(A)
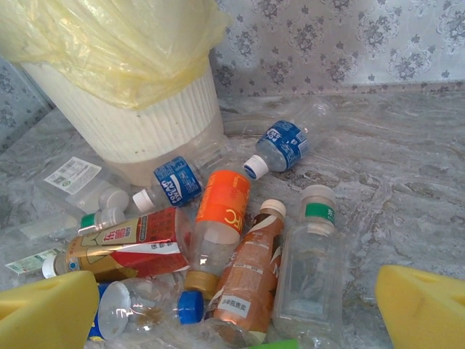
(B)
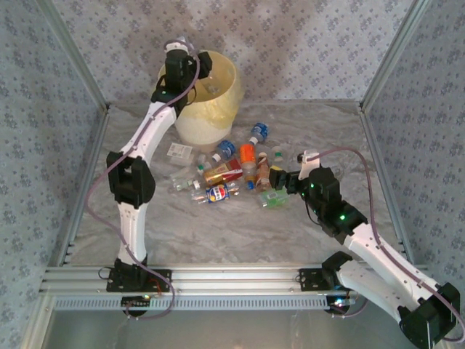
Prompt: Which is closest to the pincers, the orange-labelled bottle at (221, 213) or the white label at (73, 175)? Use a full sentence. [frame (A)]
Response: Of the orange-labelled bottle at (221, 213) and the white label at (73, 175), the fingers are closer to the orange-labelled bottle.

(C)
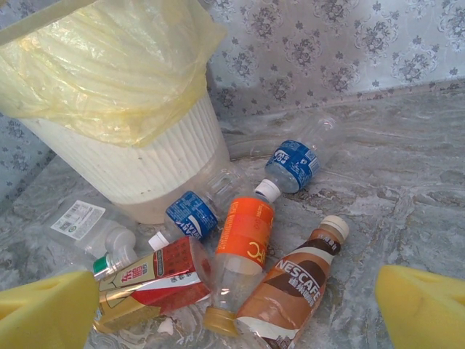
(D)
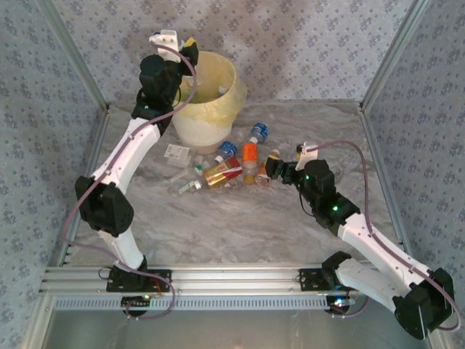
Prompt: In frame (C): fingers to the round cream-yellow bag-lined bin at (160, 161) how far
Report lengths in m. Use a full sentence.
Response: The distance separating the round cream-yellow bag-lined bin at (160, 161) from the fingertips is 0.297 meters.

